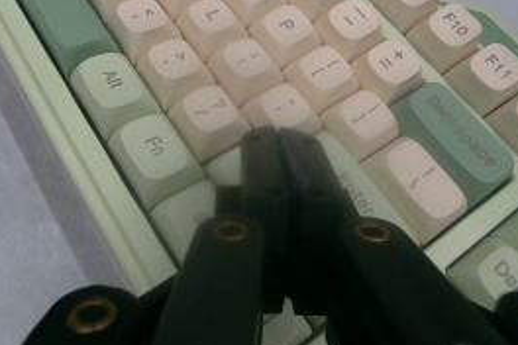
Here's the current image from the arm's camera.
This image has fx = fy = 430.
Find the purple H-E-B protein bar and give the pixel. I can't find the purple H-E-B protein bar in this picture.
For a 0.03 meters opening, is the Fn key narrow enough? Answer yes or no. Yes.
what is distance of the Backspace key to the camera
I need it in metres. Use a full sentence. Relative to the camera, the Backspace key sits at a depth of 0.119 meters.
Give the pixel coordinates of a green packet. I can't answer that: there isn't a green packet in the photo.
